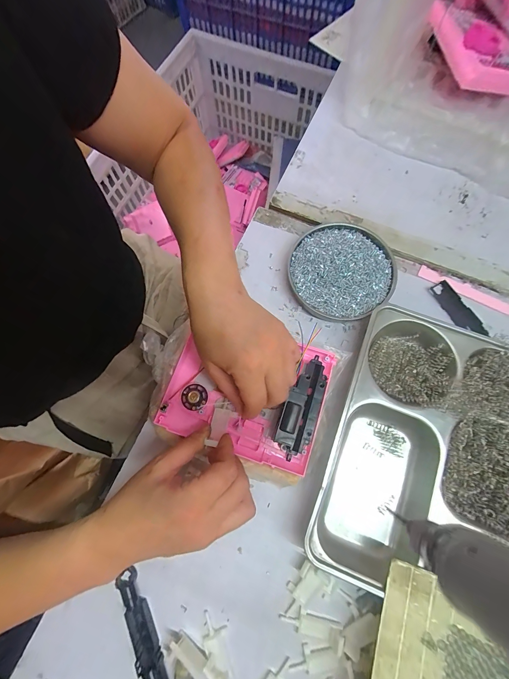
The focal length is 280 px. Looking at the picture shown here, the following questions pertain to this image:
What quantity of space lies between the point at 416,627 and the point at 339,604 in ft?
0.223

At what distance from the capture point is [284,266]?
0.387 metres

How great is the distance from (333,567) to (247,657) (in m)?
0.126

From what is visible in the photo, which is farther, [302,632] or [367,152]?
[367,152]

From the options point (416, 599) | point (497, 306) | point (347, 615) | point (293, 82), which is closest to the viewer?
point (416, 599)

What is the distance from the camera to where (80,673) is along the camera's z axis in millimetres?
274

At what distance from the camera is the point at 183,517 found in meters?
0.211

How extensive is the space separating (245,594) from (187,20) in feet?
6.456

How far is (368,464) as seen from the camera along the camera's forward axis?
0.322 m

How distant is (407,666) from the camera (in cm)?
24.0

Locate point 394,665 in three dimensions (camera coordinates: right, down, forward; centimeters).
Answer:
(11.8, 27.5, 23.9)

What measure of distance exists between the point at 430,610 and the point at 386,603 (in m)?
0.037

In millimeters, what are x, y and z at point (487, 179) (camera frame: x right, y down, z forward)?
(342, -234, 416)

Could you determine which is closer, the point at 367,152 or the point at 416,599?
the point at 416,599

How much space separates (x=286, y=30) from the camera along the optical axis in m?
1.146

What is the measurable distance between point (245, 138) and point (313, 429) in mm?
1249

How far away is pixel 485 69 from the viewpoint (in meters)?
0.408

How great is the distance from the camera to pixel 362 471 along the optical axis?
0.321 metres

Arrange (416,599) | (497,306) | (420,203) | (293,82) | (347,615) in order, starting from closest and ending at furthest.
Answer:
1. (416,599)
2. (347,615)
3. (497,306)
4. (420,203)
5. (293,82)

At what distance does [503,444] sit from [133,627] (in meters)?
0.412

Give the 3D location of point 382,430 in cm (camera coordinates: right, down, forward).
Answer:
(14.8, 10.5, 32.7)

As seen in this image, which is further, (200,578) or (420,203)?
(420,203)

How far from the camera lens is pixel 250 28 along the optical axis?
118.1 centimetres
